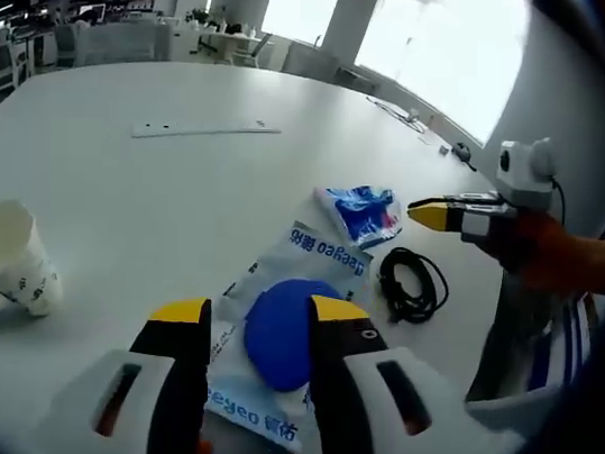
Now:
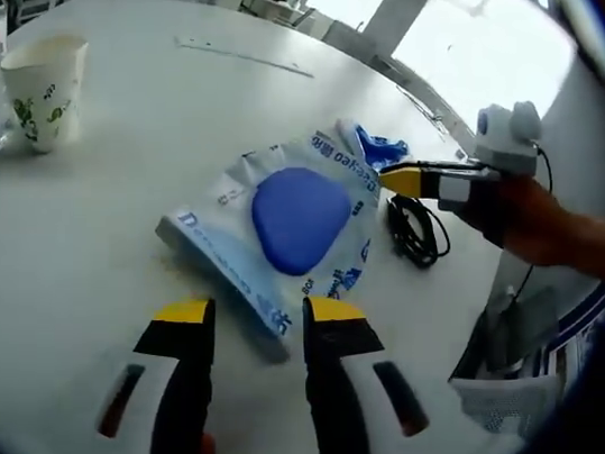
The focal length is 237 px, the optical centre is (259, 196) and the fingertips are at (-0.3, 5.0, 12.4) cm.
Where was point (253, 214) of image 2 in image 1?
[246, 348]
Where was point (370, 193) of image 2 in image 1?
[360, 278]
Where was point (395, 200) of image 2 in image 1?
[387, 265]
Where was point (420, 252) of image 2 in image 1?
[417, 311]
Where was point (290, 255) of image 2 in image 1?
[287, 374]
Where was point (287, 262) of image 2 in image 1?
[286, 382]
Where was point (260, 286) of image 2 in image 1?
[266, 409]
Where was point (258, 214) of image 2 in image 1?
[251, 345]
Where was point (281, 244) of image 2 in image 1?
[277, 367]
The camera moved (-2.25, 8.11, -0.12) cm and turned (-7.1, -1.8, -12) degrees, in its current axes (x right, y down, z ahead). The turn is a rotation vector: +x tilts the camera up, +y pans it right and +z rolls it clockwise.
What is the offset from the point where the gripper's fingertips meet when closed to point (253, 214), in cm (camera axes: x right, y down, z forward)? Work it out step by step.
In image 1: (246, 348)
Lens distortion: too large to triangulate
Depth ~ 16.7 cm
Right of the camera = (x - centre x) * depth / focal length = (253 - 259) * 16.7 / 237 = -0.4 cm
Down from the camera = (y - centre y) * depth / focal length = (214 - 196) * 16.7 / 237 = 1.3 cm
From the fingertips = (right, down, depth) - fingertips = (-0.4, 1.3, 16.7) - (-0.3, 5.0, 12.4) = (-0.1, -3.7, 4.3) cm
Between the fingers? no
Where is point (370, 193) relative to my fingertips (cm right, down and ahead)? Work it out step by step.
In image 1: (360, 278)
Lens distortion: too large to triangulate
Depth ~ 23.0 cm
Right of the camera ~ 11.7 cm
Down from the camera ~ -0.3 cm
From the fingertips = (right, down, depth) - fingertips = (11.7, -0.3, 23.0) - (-0.3, 5.0, 12.4) = (12.0, -5.3, 10.6) cm
Between the fingers? no
